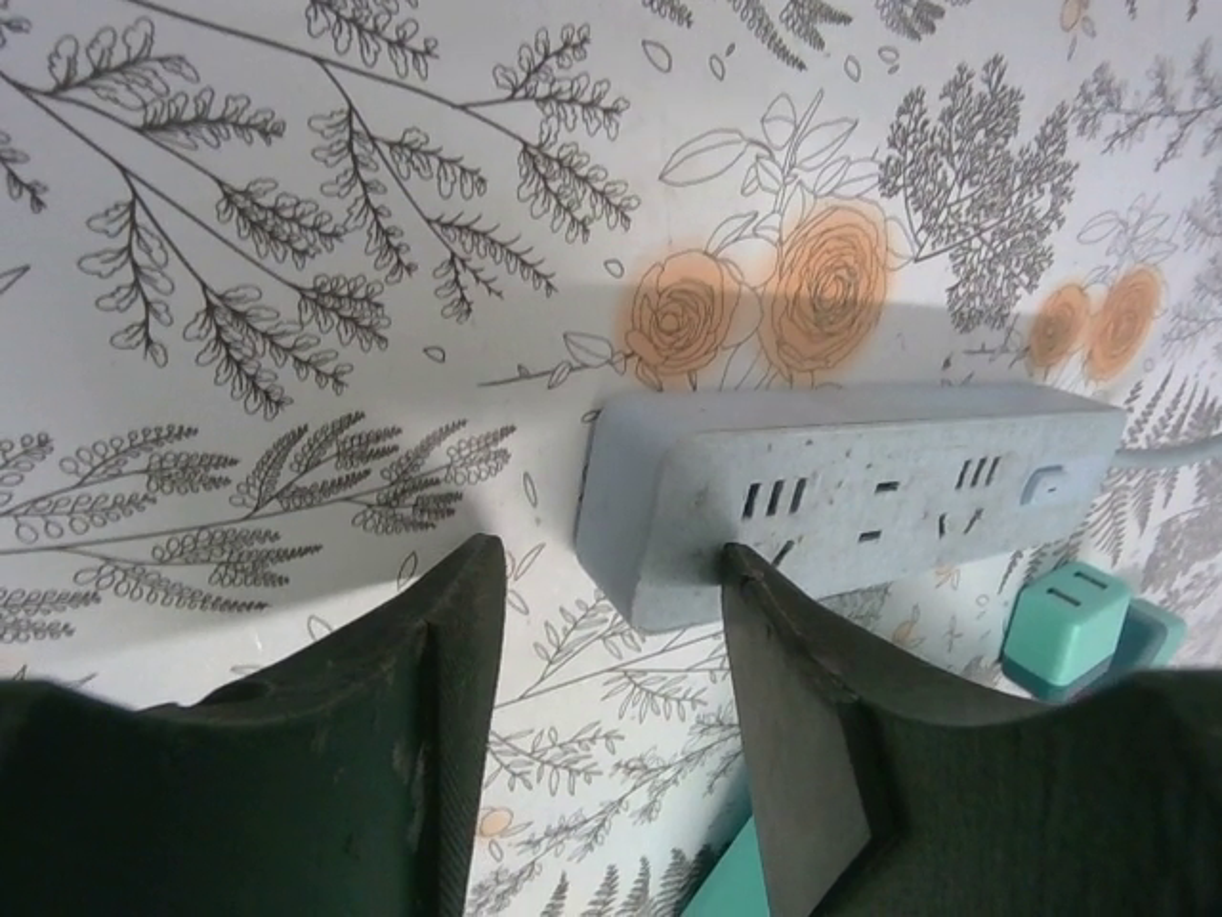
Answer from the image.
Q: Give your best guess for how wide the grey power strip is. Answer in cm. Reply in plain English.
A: I'd estimate 4.8 cm.
